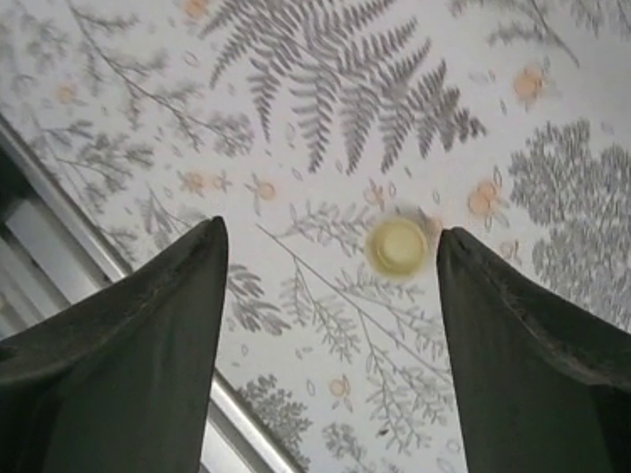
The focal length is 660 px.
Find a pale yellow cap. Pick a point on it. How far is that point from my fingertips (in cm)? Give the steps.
Where the fingertips would meet: at (331, 236), depth: about 14.9 cm
Pale yellow cap: at (396, 247), depth: about 32.7 cm
Forward = object depth - fingertip depth = 32.7 - 14.9 = 17.8 cm
Right of the fingertips: about 3.0 cm
Down from the fingertips: about 2.8 cm
Total distance = sqrt(forward^2 + right^2 + down^2) = sqrt(17.8^2 + 3.0^2 + 2.8^2) = 18.3 cm
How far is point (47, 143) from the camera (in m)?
0.386
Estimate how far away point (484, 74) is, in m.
0.316
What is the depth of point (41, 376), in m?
0.061
